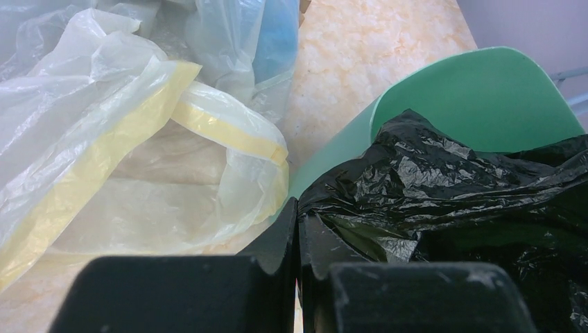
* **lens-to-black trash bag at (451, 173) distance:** 14.0 centimeters
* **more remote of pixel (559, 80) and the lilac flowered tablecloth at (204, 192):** No lilac flowered tablecloth in view
